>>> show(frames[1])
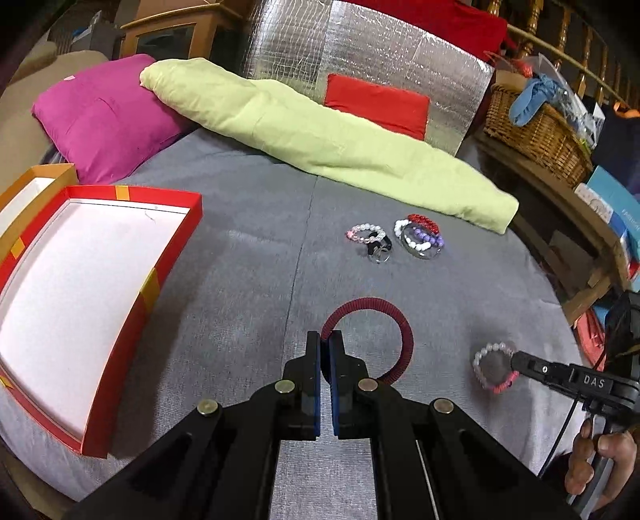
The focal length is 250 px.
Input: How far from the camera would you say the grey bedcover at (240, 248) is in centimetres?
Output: 24.2 centimeters.
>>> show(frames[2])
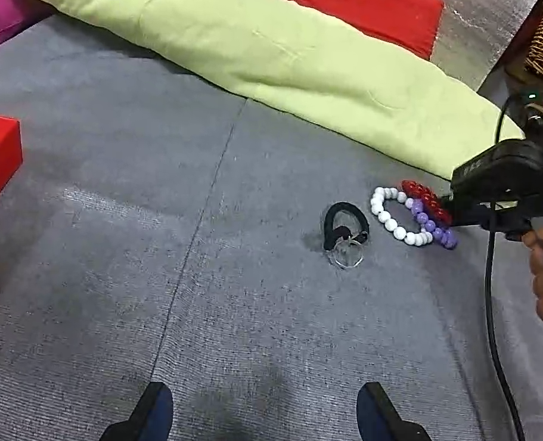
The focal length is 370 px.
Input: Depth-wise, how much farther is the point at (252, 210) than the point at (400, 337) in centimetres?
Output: 3.9 centimeters.
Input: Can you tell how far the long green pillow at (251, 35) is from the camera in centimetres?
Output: 33.1 centimeters.
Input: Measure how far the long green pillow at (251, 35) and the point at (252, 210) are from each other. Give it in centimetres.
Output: 20.4 centimeters.
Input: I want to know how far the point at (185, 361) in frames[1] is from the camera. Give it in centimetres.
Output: 14.7 centimeters.
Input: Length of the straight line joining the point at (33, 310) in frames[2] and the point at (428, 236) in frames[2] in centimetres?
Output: 27.4 centimeters.
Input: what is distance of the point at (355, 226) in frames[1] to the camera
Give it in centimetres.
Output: 32.7 centimeters.
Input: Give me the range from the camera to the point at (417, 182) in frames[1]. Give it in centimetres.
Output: 44.4 centimeters.
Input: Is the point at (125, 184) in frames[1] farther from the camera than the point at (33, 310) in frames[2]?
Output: Yes.
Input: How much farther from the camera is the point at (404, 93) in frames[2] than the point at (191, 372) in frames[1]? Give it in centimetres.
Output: 26.7 centimeters.
